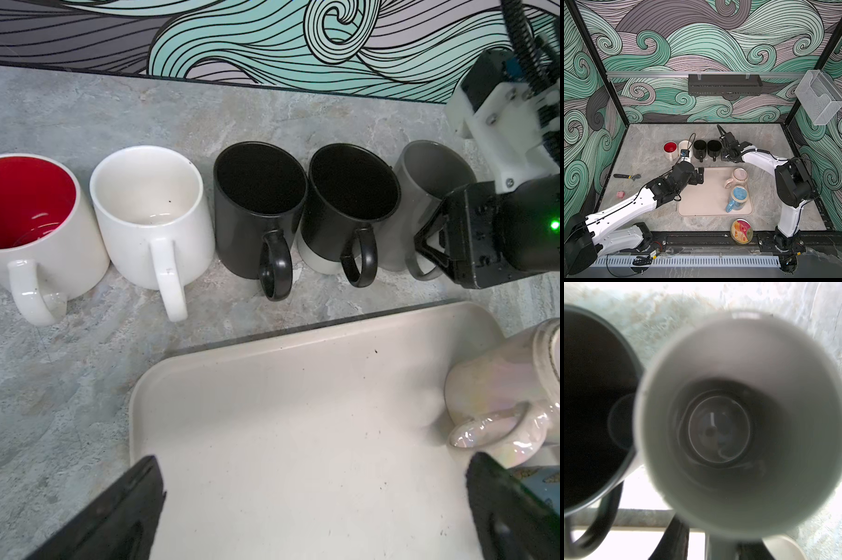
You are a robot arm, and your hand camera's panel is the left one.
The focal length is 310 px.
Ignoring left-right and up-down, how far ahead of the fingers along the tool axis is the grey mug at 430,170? The grey mug at 430,170 is 28.9 centimeters ahead.
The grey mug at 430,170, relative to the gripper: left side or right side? My answer: right.
